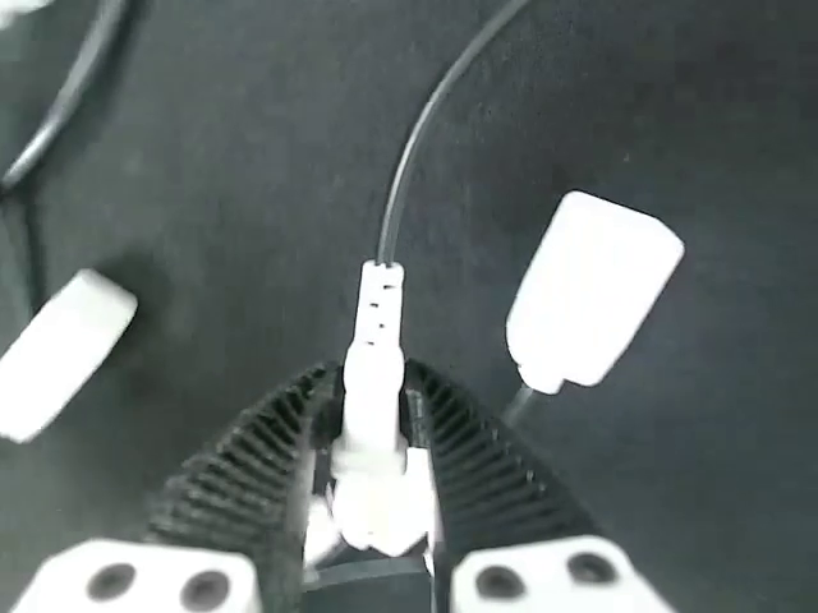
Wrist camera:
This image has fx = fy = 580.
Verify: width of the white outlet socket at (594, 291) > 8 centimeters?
No
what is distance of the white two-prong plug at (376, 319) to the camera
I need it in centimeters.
13.3 centimeters from the camera.
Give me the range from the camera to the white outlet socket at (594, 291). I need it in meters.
It's about 0.157 meters away.
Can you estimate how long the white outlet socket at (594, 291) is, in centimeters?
It's 6.0 centimeters long.
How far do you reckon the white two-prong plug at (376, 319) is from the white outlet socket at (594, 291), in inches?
My estimate is 2.5 inches.
